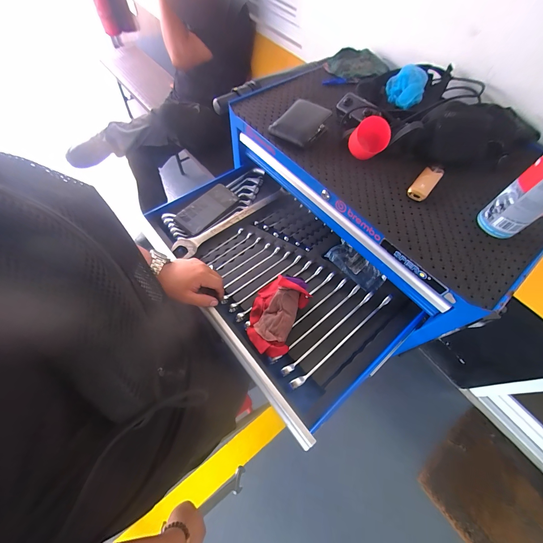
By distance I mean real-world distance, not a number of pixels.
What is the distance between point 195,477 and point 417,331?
1.020 m

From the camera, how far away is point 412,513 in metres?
1.051

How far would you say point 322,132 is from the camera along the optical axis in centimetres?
58.0

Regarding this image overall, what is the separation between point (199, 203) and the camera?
2.169 feet

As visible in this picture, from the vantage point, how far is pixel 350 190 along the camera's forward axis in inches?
19.48

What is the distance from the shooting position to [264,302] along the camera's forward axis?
20.80 inches

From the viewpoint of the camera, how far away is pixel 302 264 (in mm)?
602

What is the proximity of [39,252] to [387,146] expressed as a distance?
57.6 cm

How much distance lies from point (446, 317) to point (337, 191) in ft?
0.988

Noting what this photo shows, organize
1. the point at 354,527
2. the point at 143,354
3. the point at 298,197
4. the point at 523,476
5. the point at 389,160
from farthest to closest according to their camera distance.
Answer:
the point at 354,527, the point at 523,476, the point at 298,197, the point at 389,160, the point at 143,354

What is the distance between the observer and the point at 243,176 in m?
0.728

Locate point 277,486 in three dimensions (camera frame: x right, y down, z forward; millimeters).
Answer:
(30, 1000, 1198)

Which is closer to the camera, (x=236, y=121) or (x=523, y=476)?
(x=236, y=121)

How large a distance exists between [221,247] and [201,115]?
884 millimetres

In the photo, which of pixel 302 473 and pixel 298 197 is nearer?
pixel 298 197

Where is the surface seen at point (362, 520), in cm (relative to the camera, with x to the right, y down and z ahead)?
(38.9, 106.0, 109.5)

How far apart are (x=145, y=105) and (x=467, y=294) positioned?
210.6 cm

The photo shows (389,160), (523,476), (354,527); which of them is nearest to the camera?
(389,160)

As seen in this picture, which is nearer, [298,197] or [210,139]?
[298,197]

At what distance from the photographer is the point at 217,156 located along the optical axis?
1277 millimetres

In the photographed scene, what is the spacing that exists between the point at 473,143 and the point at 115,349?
67.8 centimetres

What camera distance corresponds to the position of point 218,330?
492mm

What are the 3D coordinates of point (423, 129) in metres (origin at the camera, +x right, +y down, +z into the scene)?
(0.288, -0.271, 0.489)
